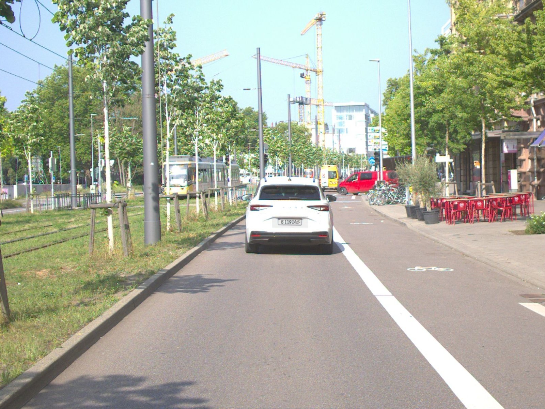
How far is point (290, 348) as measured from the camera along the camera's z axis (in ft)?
34.9

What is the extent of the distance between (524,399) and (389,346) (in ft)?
8.99

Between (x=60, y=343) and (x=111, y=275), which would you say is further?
(x=111, y=275)

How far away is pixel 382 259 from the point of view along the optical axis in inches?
873

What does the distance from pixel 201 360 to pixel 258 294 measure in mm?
5576

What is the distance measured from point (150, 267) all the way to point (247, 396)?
11.1m

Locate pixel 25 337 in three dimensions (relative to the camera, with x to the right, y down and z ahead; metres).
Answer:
(-2.27, 1.21, 10.75)

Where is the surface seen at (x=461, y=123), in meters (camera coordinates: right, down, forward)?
(8.11, -3.45, 50.08)

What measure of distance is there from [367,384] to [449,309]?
5.44 meters

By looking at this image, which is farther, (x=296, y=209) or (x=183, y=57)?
(x=183, y=57)

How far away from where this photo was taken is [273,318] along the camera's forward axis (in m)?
12.9

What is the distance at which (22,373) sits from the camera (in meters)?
8.57

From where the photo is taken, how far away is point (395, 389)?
862 centimetres

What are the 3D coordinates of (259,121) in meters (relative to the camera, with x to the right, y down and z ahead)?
(-0.70, -4.35, 61.50)

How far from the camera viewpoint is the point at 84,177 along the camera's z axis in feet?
246

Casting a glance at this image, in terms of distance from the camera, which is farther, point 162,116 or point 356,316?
point 162,116

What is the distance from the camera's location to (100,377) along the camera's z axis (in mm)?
8905

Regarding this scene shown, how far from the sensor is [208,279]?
17626 millimetres

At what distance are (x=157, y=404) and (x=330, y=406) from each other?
3.88 feet

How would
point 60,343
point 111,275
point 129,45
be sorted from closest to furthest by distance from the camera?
point 60,343
point 111,275
point 129,45

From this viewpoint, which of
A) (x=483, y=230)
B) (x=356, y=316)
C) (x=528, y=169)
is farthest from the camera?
(x=528, y=169)

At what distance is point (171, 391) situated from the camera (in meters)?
8.40

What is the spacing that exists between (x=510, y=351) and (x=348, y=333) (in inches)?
72.3
